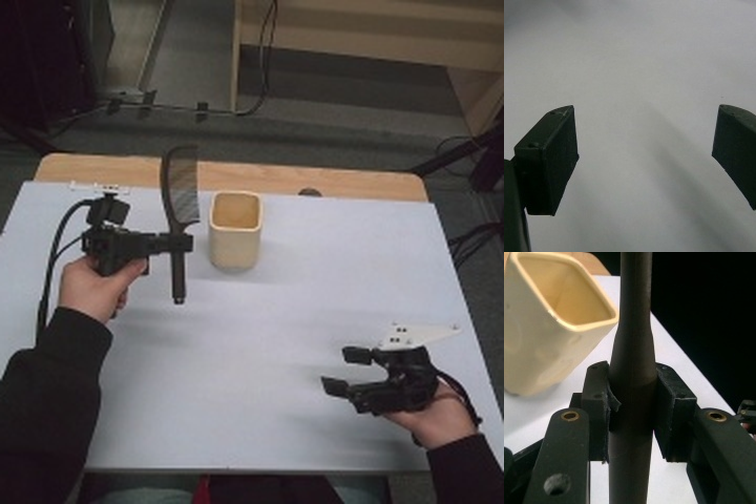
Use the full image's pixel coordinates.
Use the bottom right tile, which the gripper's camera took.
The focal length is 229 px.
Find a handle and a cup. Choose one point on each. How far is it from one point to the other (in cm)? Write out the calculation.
Handle: at (633, 373), depth ~ 8.6 cm
Cup: at (540, 325), depth ~ 16.2 cm
Difference in the image plane ~ 6.7 cm
Depth difference = 16.2 - 8.6 = 7.6 cm
Distance = sqrt(difference in the image plane**2 + depth difference**2) = sqrt(6.7**2 + 7.6**2) = 10.1 cm
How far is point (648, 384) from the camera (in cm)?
8.8
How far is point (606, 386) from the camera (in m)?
0.088
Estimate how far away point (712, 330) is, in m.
1.082
